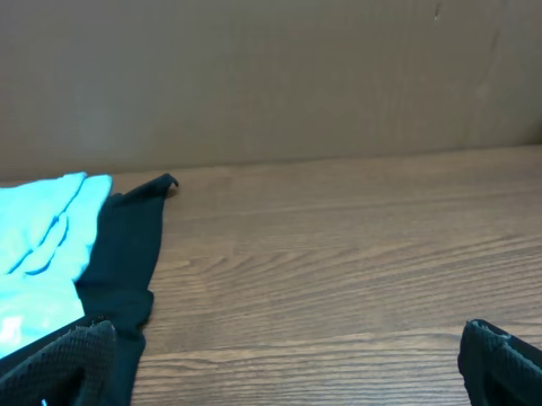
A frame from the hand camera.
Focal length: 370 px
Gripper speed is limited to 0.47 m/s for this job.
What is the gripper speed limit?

0.47 m/s

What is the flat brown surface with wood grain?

table

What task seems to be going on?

handling or folding cloth

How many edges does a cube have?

12 edges

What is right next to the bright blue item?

A black cloth is next to the bright blue item.

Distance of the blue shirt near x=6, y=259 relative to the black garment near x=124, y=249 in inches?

4.5 in.

